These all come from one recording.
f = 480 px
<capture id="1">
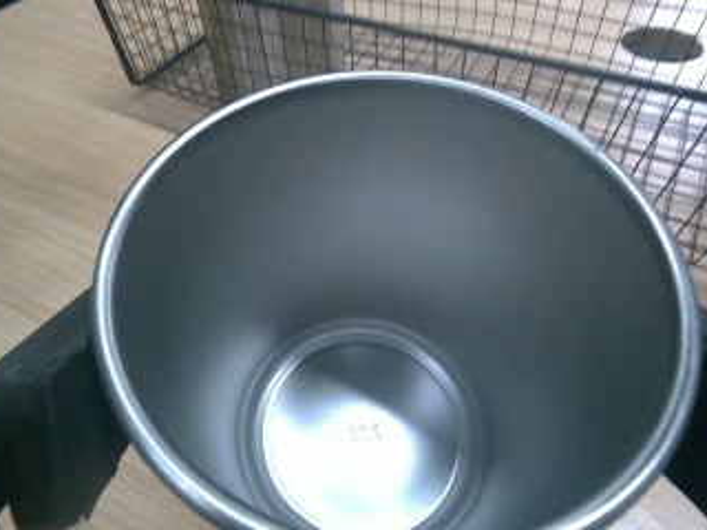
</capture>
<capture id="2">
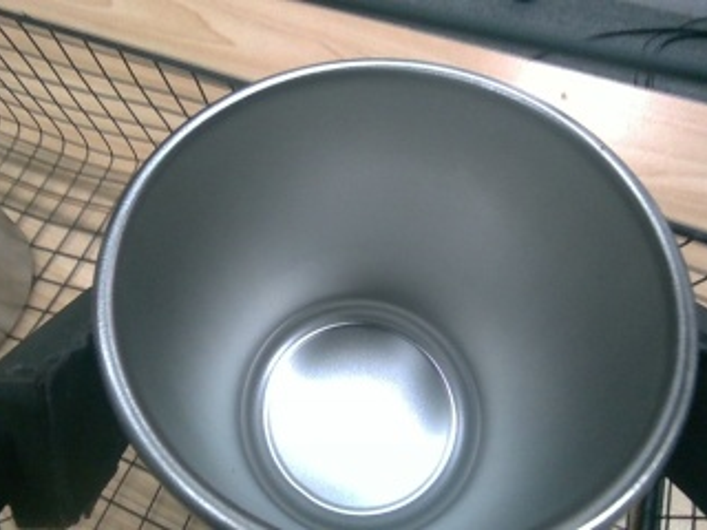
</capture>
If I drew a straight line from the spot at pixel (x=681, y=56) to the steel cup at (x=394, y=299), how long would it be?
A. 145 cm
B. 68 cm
A

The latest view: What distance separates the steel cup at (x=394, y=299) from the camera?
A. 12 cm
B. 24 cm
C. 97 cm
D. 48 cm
A

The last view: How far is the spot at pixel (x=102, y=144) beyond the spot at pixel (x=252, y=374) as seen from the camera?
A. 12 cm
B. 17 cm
A

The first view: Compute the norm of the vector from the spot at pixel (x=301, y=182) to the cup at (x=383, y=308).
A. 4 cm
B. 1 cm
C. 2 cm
A

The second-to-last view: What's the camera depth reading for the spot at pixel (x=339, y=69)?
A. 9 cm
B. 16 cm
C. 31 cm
C

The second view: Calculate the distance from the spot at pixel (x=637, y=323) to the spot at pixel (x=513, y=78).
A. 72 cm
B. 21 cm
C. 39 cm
B

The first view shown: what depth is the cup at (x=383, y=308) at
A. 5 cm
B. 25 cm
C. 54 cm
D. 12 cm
D

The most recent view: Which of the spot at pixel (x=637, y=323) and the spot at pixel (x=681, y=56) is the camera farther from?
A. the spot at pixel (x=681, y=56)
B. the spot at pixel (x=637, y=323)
A

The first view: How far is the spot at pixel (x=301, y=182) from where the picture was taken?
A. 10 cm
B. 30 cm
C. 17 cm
A

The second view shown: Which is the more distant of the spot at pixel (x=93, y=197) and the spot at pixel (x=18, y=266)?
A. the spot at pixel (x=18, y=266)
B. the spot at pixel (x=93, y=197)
B

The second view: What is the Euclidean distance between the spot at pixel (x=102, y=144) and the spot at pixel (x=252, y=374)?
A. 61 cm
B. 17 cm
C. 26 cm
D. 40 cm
B

